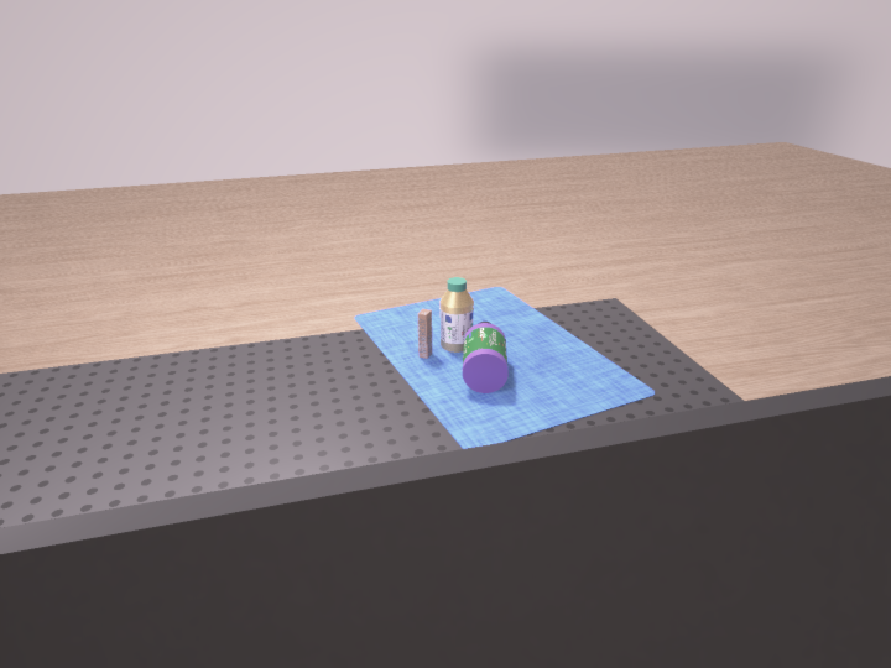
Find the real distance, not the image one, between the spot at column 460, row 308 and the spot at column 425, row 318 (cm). 5.9 centimeters
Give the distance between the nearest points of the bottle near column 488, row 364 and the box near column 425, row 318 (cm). 5.4 centimeters
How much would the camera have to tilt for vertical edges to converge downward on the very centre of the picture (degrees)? 63 deg
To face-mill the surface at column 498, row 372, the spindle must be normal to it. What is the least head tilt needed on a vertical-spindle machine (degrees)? 90 deg
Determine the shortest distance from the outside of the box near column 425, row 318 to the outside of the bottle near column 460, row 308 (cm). 2.2 centimeters
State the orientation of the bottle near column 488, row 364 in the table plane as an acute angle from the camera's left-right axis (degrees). 87 deg
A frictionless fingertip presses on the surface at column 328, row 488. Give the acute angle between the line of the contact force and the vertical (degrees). 0 deg
